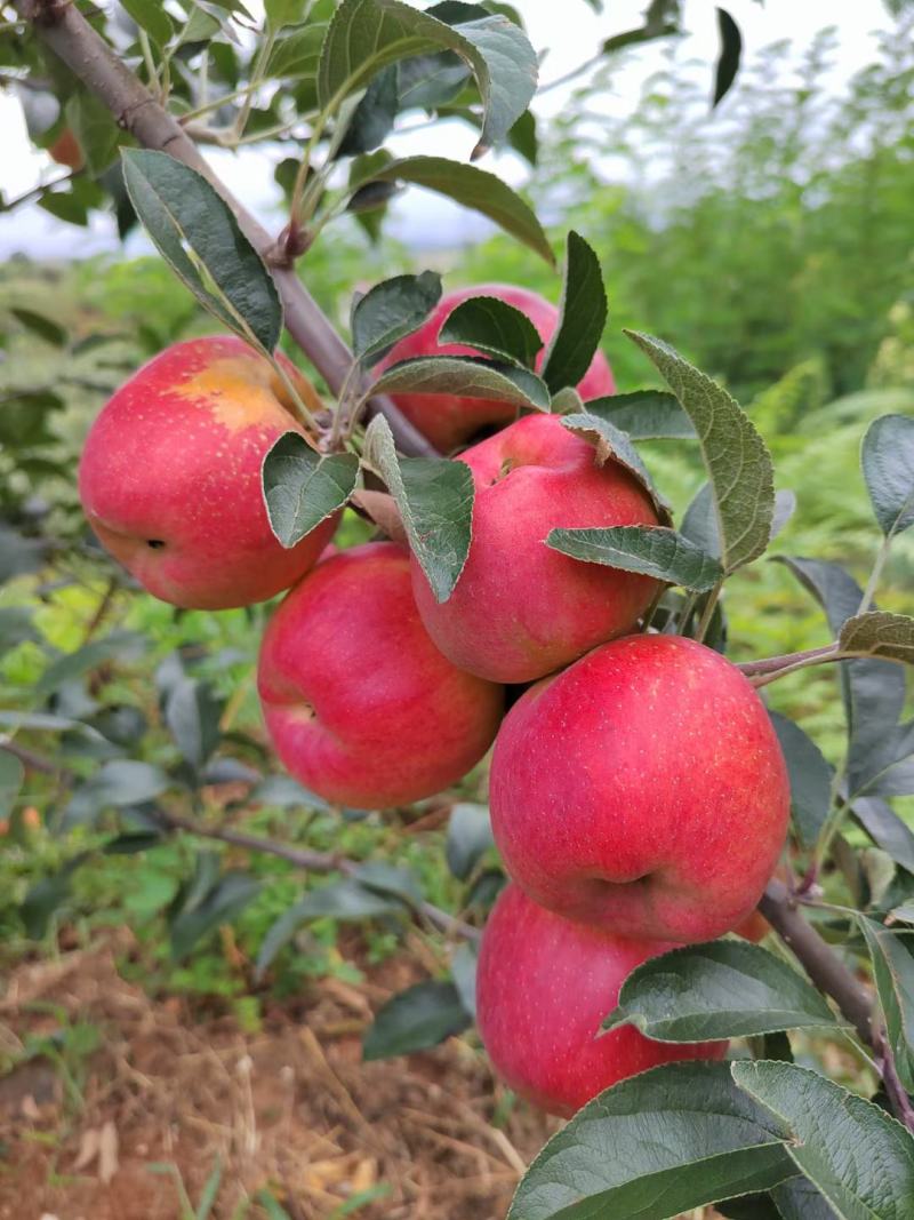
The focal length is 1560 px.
To fit around the red apple at (641, 792), the fingers should spread 8 cm.
Taking its longest dimension, the apple cluster measures about 25 cm.
Of the apple cluster and the red apple at (641, 792), the more distant from the viewpoint is the apple cluster.
